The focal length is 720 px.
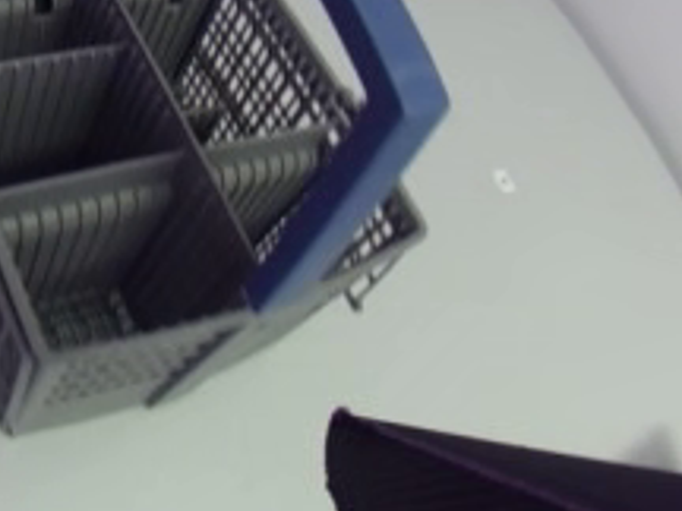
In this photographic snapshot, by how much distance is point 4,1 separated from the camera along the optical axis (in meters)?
0.247

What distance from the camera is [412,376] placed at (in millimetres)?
385

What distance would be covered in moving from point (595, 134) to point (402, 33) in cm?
50.6

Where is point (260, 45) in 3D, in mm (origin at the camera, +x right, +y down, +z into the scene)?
(-33, -92, 306)

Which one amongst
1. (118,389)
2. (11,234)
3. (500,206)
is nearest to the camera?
(11,234)

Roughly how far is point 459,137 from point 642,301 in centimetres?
19.8

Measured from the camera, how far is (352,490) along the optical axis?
10.3 cm

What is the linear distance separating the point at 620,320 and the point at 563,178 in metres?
0.118

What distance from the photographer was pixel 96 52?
0.780 ft

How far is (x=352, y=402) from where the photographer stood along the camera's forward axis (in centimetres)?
35.8

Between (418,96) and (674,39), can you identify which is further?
(674,39)

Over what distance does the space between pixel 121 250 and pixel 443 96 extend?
154mm

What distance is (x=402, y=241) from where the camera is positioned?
26.1cm

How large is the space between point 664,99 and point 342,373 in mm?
494

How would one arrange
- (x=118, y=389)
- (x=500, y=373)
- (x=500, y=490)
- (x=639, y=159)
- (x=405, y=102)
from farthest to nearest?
1. (x=639, y=159)
2. (x=500, y=373)
3. (x=118, y=389)
4. (x=405, y=102)
5. (x=500, y=490)

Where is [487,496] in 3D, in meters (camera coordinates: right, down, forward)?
(0.016, 0.025, 0.071)

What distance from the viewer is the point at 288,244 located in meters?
0.190

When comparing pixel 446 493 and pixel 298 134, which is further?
pixel 298 134

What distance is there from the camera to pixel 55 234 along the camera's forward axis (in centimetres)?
22.4

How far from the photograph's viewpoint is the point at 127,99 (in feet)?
0.819

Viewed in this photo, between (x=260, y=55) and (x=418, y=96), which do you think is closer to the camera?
(x=418, y=96)

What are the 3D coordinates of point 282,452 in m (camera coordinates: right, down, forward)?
(-0.025, 0.092, 0.327)

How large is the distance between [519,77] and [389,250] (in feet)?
1.256
